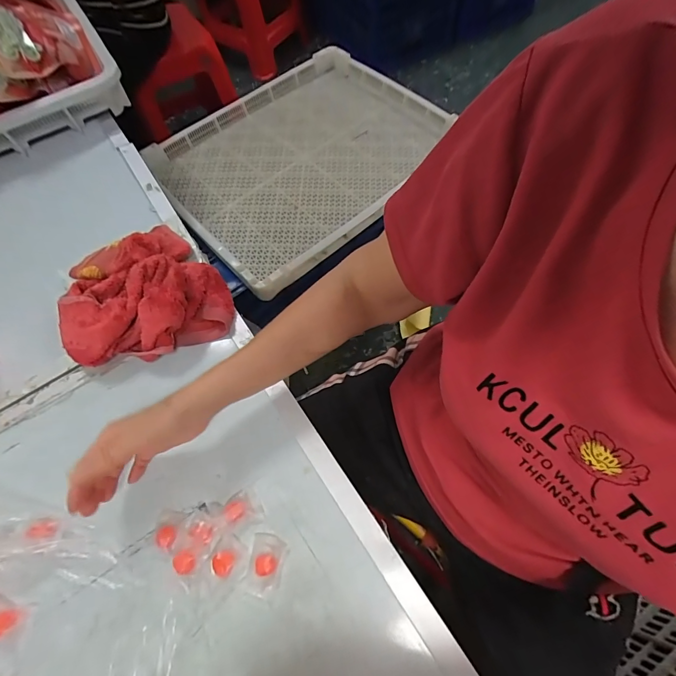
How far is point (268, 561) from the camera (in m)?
0.362
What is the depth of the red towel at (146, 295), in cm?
47.5
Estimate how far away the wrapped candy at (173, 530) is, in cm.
38.8
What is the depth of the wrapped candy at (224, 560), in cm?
37.2
